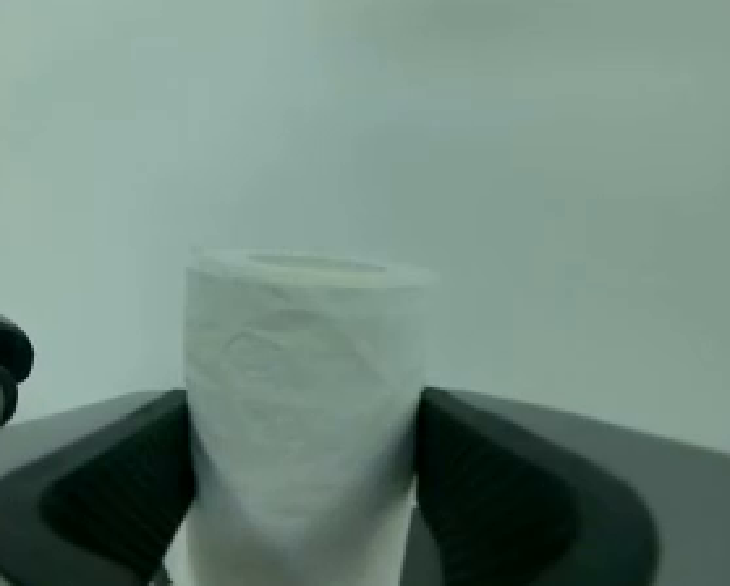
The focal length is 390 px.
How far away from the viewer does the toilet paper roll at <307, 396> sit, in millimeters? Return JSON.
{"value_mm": 75}

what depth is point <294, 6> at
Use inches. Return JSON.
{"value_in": 9.6}

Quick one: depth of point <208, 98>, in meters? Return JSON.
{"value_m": 0.273}

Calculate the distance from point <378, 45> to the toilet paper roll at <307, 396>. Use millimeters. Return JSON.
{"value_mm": 234}

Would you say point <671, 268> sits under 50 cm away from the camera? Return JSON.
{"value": true}

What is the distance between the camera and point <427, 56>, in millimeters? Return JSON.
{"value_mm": 218}

